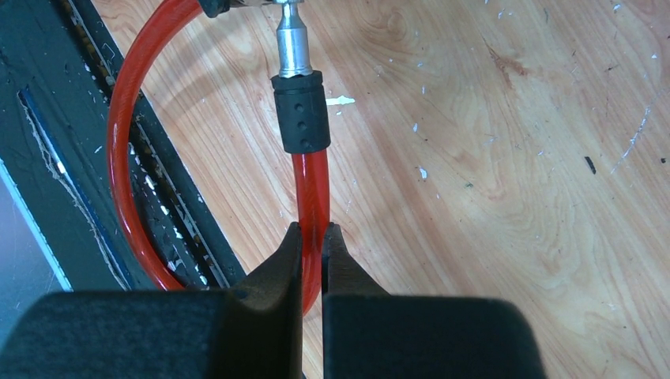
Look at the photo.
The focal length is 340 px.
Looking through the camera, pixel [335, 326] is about 3.2 cm away.
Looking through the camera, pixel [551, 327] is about 18.8 cm away.
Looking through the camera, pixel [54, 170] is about 26.3 cm away.
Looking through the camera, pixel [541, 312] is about 18.8 cm away.
